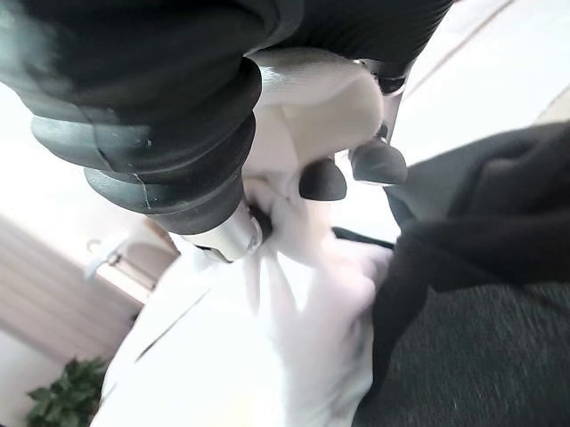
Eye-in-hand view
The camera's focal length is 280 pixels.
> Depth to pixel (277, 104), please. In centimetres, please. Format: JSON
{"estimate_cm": 8.0}
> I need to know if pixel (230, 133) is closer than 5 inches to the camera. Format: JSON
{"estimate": true}
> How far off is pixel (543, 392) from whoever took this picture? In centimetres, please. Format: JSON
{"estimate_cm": 8.1}
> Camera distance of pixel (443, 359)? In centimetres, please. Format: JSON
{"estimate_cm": 9.6}
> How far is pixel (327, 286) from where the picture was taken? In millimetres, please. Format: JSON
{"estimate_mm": 110}
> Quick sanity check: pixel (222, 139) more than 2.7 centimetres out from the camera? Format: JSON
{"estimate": true}
